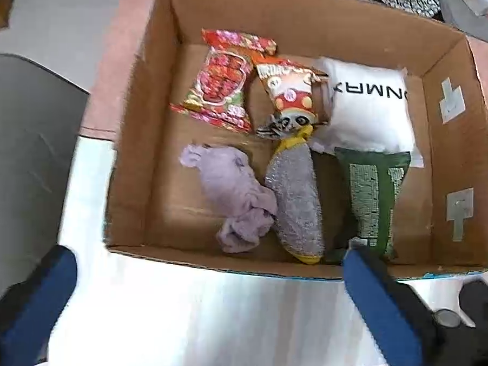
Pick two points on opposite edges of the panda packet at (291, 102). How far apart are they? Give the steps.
Actual size ≈ 7.4 cm
Edges: (289, 60), (293, 134)
Apparent size = sqrt((293 - 289)^2 + (134 - 60)^2) = 74 px
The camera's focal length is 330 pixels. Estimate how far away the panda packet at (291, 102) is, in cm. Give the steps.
Depth = focal length * actual size / apparent size = 330 * 7.4 / 74 = 33.0 cm
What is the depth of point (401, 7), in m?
0.824
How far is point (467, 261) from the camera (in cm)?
23.0
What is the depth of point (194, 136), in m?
0.348
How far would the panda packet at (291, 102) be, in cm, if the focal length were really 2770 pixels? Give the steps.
Depth = focal length * actual size / apparent size = 2770 * 7.4 / 74 = 277.0 cm
